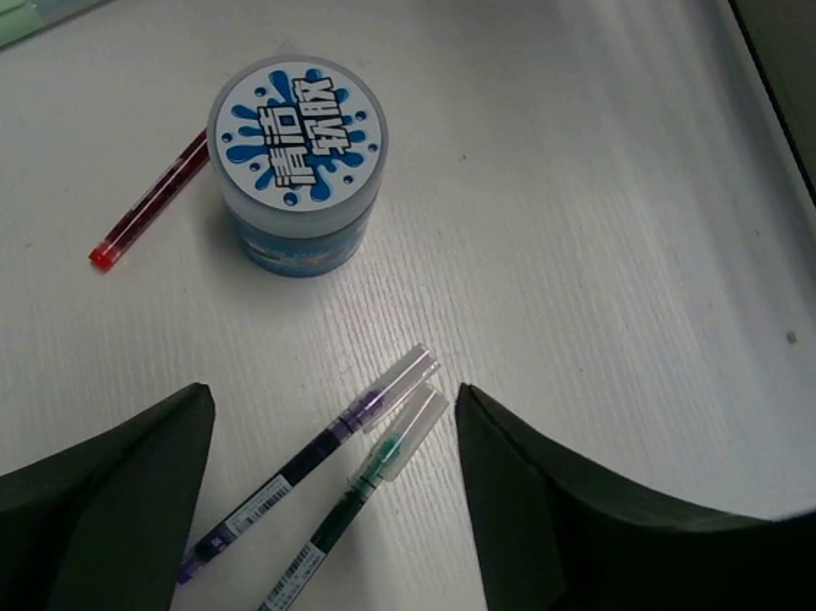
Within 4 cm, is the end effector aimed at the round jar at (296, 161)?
yes

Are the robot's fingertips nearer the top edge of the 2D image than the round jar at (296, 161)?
no

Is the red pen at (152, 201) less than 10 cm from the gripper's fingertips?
no

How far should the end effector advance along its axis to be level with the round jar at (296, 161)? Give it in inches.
3.5

